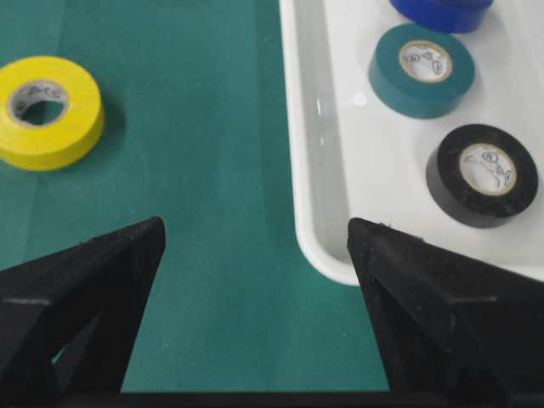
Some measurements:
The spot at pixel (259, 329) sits 29.8 cm from the camera.
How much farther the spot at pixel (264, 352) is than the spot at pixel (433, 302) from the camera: 19.8 cm.
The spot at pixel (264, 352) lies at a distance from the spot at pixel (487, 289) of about 21.3 cm.
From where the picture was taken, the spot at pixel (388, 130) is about 37.4 cm away.
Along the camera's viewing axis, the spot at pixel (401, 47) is 38.3 cm out.
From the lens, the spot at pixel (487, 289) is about 9.3 cm away.
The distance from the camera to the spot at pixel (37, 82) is 33.3 cm.
